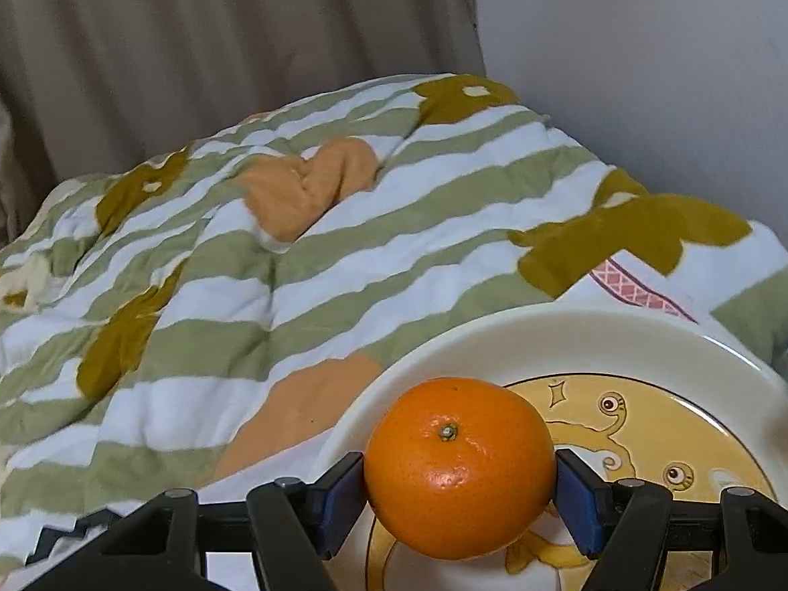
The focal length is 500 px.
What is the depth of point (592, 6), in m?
0.692
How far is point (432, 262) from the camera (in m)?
0.535
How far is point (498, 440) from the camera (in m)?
0.131
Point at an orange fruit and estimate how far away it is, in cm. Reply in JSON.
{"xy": [460, 460], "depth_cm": 12.7}
